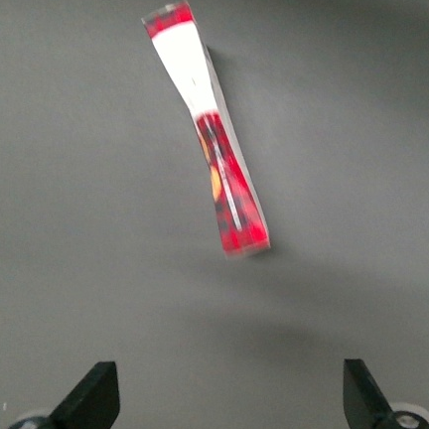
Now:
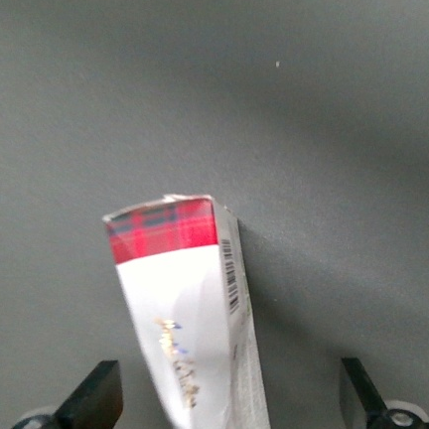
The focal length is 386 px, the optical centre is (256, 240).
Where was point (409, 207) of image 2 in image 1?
[299, 17]
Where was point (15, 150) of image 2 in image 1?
[65, 27]
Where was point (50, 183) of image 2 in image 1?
[91, 43]
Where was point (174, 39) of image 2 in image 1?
out of view
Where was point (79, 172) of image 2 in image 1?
[107, 33]
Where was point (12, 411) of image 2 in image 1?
[101, 180]
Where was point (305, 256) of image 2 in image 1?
[245, 58]
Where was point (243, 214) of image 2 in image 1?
[207, 39]
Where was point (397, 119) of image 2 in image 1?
out of view
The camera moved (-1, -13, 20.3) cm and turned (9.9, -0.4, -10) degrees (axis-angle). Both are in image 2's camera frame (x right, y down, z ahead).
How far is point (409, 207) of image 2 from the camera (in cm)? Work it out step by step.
In image 1: (299, 17)
Lens distortion: small
Without the rotation = (299, 17) rotated by (-9.9, 0.4, 10) degrees = (328, 108)
Disparity in y = 108 - 207 = -99 px
Pixels from centre = 108 - 240 = -132 px
Depth = (focal length * move down - pixels from centre * move ahead) / disparity = (386 * (-13) - (-132) * 20.3) / (-99) = (-5018 - (-2679.6)) / (-99) = -2338.4 / (-99) = 23.6 cm
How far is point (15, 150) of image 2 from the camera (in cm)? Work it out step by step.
In image 1: (65, 27)
Lens distortion: small
Without the rotation = (65, 27) rotated by (-9.9, 0.4, 10) degrees = (114, 81)
Disparity in x = 114 - 15 = 99 px
Pixels from centre = 114 - 256 = -142 px
Depth = (focal length * move right - pixels from centre * move ahead) / disparity = (386 * (-1) - (-142) * 20.3) / 99 = (-386 - (-2882.6)) / 99 = 2496.6 / 99 = 25.2 cm
